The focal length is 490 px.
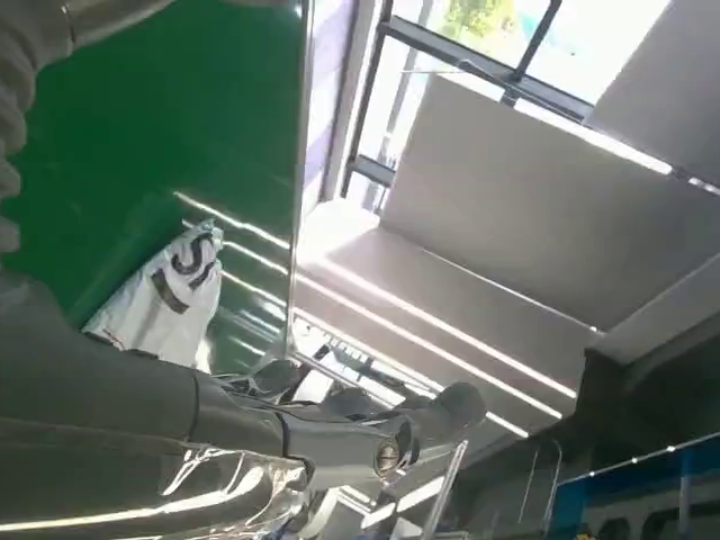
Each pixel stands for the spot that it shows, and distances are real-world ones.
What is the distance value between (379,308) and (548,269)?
4.873 ft

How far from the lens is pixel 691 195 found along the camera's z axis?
307.2cm

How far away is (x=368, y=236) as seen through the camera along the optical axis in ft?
15.113

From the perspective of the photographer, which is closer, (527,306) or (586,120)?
(586,120)

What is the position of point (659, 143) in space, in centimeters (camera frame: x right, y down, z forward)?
(181.4, -76.6, 295.1)

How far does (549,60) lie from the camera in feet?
10.075

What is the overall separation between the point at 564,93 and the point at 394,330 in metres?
2.414

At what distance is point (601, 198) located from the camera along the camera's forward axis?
339.7 cm

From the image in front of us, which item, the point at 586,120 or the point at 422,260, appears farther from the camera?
the point at 422,260

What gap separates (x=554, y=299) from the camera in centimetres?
430.4

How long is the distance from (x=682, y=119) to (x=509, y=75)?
3.491 ft

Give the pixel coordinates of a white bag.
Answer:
(169,298)

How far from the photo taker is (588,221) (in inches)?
140.42

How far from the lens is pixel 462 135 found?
3551 millimetres

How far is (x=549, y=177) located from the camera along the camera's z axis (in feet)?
11.350

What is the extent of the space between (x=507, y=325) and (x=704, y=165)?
192.6 cm

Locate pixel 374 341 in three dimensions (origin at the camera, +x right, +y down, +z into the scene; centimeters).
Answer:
(13.6, 70.4, 479.0)
